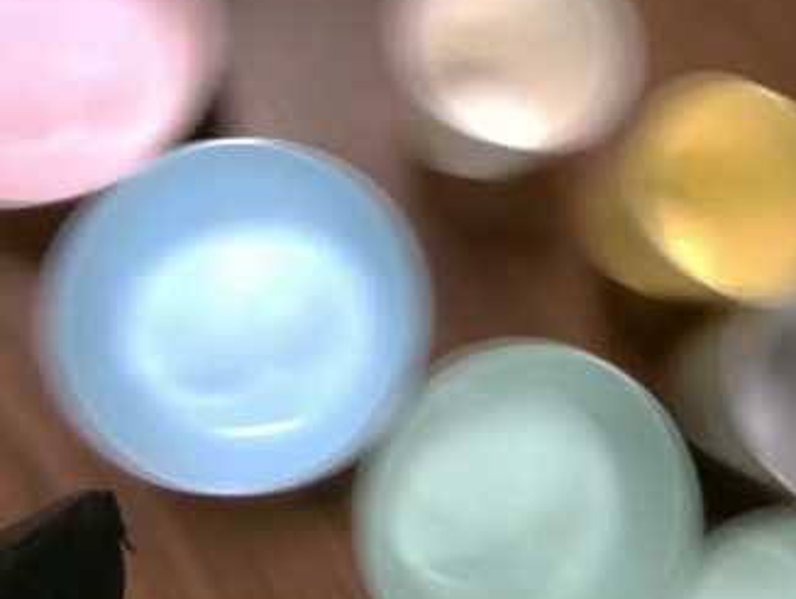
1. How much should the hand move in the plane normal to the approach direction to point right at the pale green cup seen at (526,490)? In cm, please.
right 0.6 cm; down 15.7 cm
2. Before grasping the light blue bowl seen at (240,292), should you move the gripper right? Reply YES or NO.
NO
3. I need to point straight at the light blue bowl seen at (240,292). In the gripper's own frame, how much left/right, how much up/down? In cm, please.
left 10.6 cm; down 8.0 cm
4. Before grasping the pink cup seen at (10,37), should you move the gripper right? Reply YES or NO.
NO
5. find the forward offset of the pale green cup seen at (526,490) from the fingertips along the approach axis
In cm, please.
17.6 cm
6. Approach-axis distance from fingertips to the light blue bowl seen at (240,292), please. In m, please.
0.201 m
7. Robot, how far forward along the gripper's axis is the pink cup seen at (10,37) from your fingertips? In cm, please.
24.6 cm
